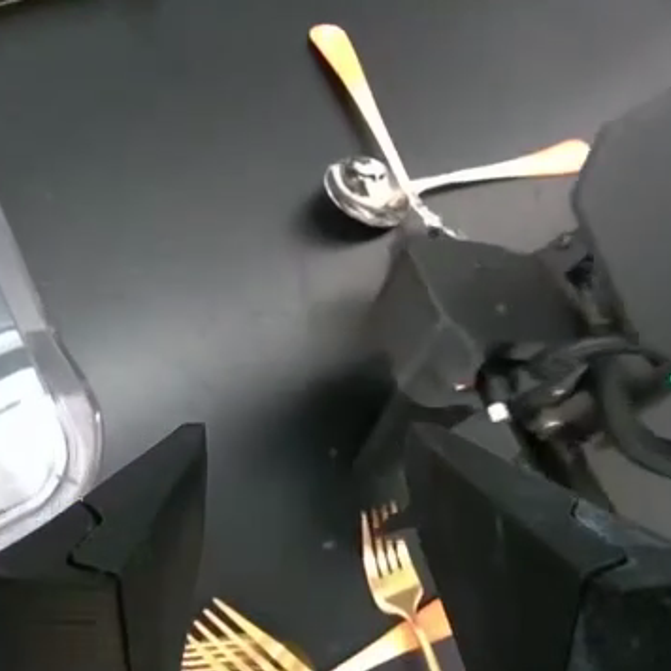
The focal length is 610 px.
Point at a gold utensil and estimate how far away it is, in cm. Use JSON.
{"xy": [391, 573], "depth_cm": 29.5}
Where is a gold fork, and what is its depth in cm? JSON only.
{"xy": [236, 649], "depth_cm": 26.7}
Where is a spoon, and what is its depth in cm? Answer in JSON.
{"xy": [370, 198], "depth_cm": 31.7}
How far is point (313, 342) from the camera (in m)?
0.32
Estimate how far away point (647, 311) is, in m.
0.13
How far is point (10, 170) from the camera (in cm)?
29.6
